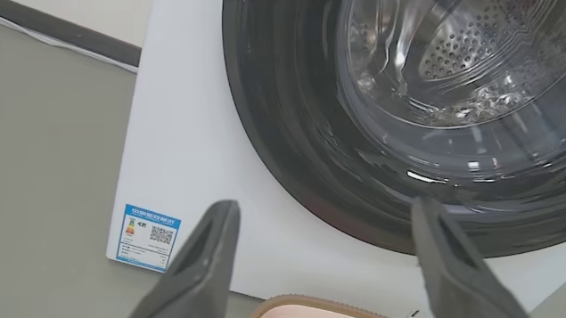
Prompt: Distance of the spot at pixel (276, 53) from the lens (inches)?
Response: 14.7 in

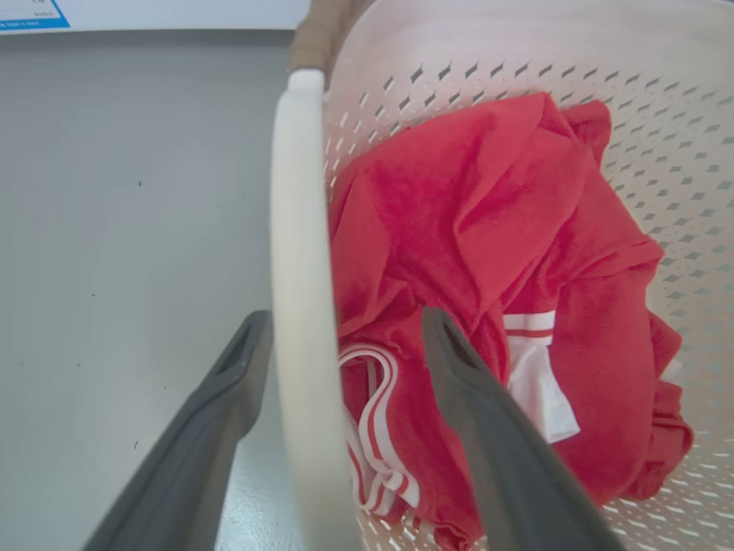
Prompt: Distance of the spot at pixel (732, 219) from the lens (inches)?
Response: 8.6 in

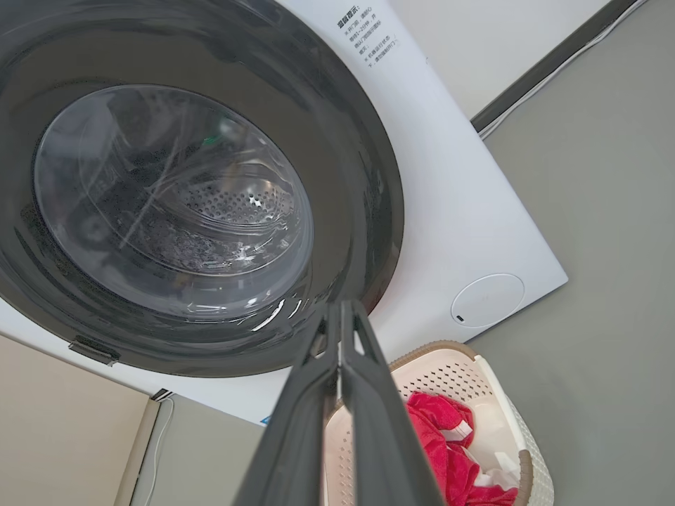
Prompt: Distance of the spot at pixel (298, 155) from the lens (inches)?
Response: 12.5 in

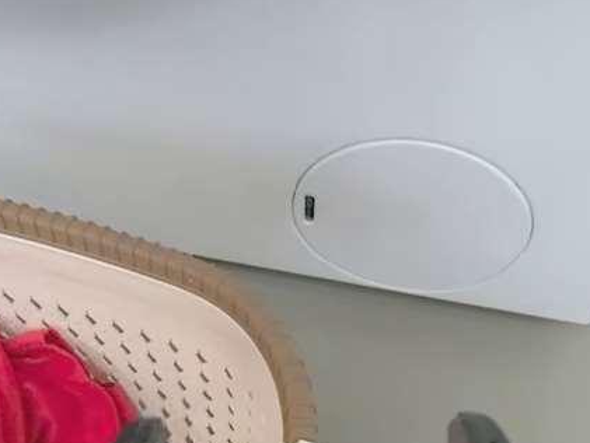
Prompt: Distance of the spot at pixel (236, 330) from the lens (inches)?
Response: 9.2 in

